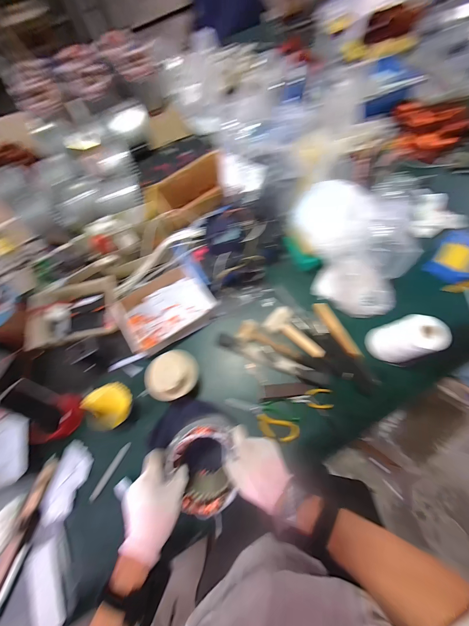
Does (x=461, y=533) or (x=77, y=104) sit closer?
(x=77, y=104)

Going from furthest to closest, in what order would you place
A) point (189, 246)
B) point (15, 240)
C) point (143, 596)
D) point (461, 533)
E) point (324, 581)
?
point (461, 533) > point (15, 240) > point (189, 246) > point (143, 596) > point (324, 581)

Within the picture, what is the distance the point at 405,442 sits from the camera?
111.4 centimetres

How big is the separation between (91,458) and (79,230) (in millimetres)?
683

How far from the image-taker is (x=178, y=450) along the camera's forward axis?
44.3 centimetres

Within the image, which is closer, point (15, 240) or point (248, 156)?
point (248, 156)

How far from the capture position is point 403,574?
27.3cm

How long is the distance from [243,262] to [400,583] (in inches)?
24.48

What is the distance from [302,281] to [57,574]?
38.02 inches

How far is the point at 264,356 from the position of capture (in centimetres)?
67.5

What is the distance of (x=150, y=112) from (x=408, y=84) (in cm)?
106.1

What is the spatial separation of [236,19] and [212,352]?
2.146 meters

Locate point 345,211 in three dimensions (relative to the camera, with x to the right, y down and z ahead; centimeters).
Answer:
(28.9, -26.3, 62.6)

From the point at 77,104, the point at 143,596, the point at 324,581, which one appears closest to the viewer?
the point at 324,581

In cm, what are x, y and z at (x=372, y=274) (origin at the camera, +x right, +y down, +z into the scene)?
(38.5, -10.9, 67.0)

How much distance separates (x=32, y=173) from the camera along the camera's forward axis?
82.8cm

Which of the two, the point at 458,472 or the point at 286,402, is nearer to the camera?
the point at 286,402

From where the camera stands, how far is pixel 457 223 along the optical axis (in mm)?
806

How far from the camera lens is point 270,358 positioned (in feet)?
2.202

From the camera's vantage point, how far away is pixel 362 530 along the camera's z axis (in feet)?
1.005

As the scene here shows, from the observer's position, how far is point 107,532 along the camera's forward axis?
1.964 feet

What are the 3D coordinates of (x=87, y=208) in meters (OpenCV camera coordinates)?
(-0.498, -0.354, 0.814)

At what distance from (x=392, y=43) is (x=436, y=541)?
2.392m
